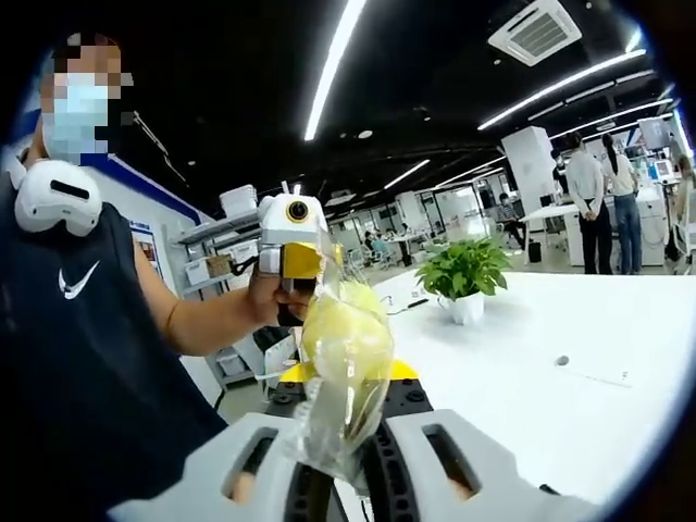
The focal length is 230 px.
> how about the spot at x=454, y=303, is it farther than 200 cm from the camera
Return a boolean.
false
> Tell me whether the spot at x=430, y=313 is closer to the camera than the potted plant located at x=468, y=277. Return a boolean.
false
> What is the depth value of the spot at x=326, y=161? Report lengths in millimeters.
roughly 3856 mm
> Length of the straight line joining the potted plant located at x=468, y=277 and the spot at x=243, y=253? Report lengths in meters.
roughly 2.108 m
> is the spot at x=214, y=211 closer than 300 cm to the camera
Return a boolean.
false
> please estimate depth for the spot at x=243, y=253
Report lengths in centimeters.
roughly 218.3 cm
